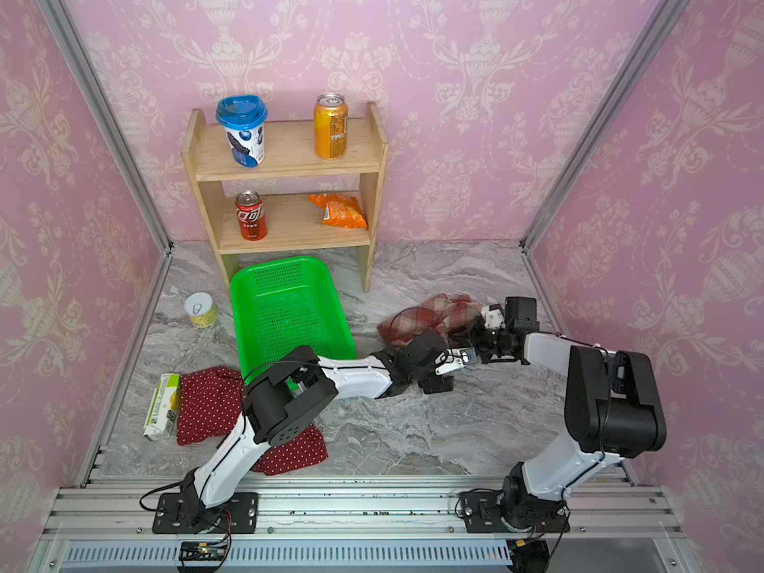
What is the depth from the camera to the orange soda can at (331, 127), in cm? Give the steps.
Opposite edges: (331, 93), (331, 161)
True span: about 12.5 cm
Apparent span = 161 - 93 = 68 px
Focal length: about 380 px
Depth = focal length * true span / apparent span = 380 * 12.5 / 68 = 69.9 cm
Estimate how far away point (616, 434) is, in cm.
47.0
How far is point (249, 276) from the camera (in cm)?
104.3
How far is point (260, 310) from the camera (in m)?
1.061
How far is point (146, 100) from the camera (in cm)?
90.6
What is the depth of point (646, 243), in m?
0.821
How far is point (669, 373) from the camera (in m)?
0.765
